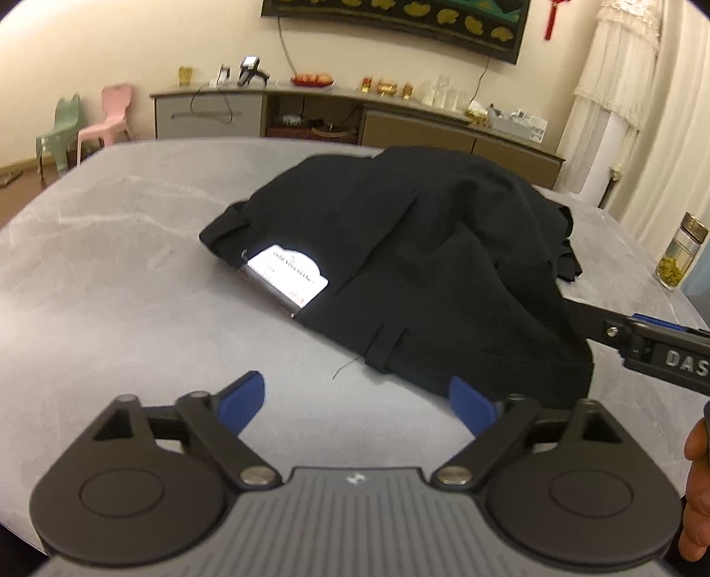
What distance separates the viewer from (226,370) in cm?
22.0

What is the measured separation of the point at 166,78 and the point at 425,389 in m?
2.19

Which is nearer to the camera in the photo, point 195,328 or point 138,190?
point 195,328

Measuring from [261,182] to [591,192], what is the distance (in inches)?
75.94

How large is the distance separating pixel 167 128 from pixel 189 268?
159.5 centimetres

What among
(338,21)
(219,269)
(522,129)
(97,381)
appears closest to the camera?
(97,381)

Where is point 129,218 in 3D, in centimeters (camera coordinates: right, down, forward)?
(-28.8, -10.9, 34.3)

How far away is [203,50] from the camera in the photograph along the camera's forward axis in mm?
1326

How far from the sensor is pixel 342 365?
0.795 ft

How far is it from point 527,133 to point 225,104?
163.4cm

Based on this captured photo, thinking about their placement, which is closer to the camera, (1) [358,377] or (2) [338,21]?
(1) [358,377]

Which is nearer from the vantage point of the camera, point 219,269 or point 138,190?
point 219,269

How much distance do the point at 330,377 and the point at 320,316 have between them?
0.172ft

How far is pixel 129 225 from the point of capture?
331 millimetres

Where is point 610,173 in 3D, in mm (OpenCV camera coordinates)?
(1499, -770, 1433)

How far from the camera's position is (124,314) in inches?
9.35

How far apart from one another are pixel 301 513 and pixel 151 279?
29.4 centimetres

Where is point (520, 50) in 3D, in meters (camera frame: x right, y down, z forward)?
(0.944, -1.456, 1.325)

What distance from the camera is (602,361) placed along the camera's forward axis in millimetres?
286

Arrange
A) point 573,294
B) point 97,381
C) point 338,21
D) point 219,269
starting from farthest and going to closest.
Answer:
point 338,21, point 573,294, point 219,269, point 97,381

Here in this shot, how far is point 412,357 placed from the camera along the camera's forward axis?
0.786 ft

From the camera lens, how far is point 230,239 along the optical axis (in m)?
0.28

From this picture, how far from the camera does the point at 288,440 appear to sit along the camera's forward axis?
0.633 feet
